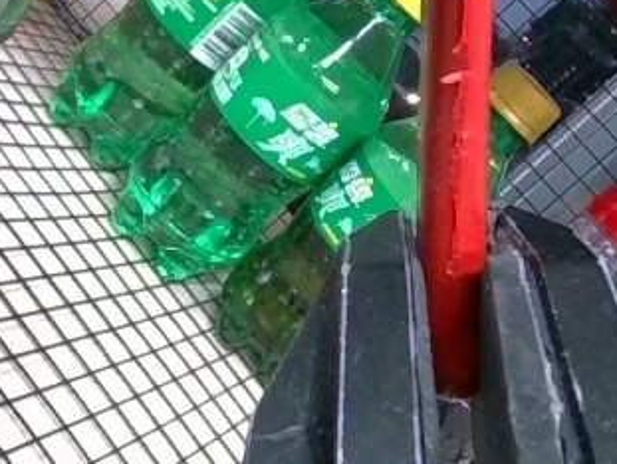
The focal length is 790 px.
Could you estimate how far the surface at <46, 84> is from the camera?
Approx. 36 cm.
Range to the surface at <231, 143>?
Approx. 30 cm.
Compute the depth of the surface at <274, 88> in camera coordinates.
Approx. 29 cm.
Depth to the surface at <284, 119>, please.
Approx. 29 cm.
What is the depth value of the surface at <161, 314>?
Approx. 30 cm.
